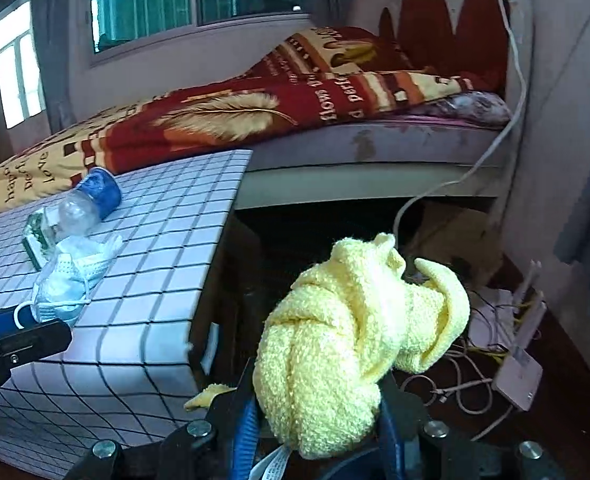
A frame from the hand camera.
Prompt: i need the depth for the knotted yellow cloth seen at (342,342)
I need it in meters. Tell me briefly.
Response: Its depth is about 0.082 m.

Prompt: From the camera's viewpoint, is pixel (175,394) closer in than pixel (529,301)? Return a boolean.
Response: True

Prompt: How much distance separates the camera from pixel (456,172)? I need it in meters. Tell me briefly.
Response: I'd estimate 0.785 m.

Prompt: Let me know the depth of pixel (60,410). I need it in meters. Tell me briefly.
Response: About 0.242 m from the camera.

Prompt: In this picture, how far from the camera is pixel (278,268)? I need it in meters. Tell me briefly.
Response: Its depth is about 1.031 m.

Prompt: am i right that pixel (333,9) is further from camera than pixel (428,146)
Return a boolean.
Response: True

